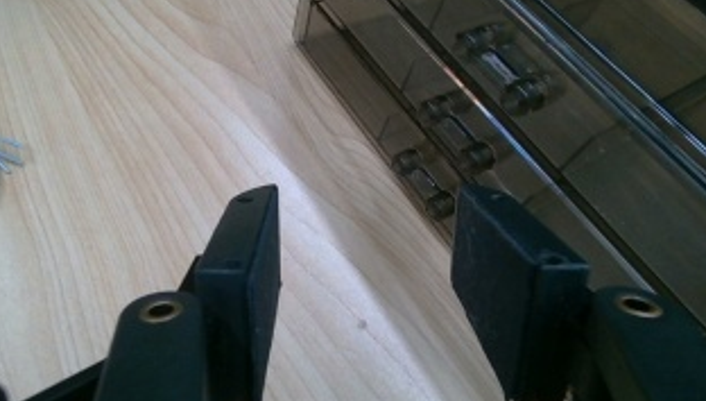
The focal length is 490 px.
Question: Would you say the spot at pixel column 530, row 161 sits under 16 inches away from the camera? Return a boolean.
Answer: True

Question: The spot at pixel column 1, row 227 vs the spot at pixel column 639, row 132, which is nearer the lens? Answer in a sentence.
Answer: Between the spot at pixel column 1, row 227 and the spot at pixel column 639, row 132, the lens is nearest to the spot at pixel column 639, row 132.

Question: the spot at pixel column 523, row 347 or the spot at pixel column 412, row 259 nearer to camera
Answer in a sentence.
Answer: Of the spot at pixel column 523, row 347 and the spot at pixel column 412, row 259, the shallower in depth is the spot at pixel column 523, row 347.

